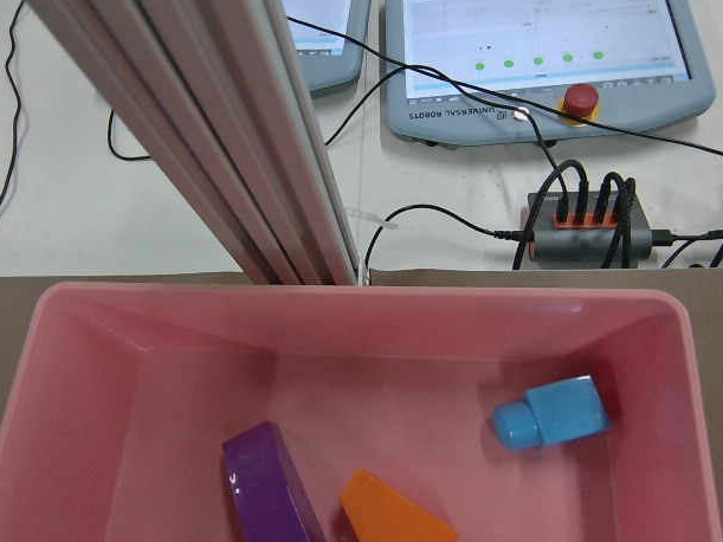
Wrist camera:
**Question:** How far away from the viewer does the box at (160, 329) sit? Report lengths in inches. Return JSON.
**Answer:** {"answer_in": 13.5}

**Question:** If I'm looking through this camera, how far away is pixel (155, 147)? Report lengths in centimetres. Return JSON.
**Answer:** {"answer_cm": 20.4}

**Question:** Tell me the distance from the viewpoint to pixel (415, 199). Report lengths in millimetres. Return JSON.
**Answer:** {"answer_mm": 527}

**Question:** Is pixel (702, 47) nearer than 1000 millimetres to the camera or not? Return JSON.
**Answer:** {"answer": true}

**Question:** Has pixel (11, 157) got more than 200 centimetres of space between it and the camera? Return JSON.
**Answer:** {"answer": false}

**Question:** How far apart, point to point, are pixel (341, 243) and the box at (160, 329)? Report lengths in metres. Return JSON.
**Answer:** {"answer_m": 0.137}

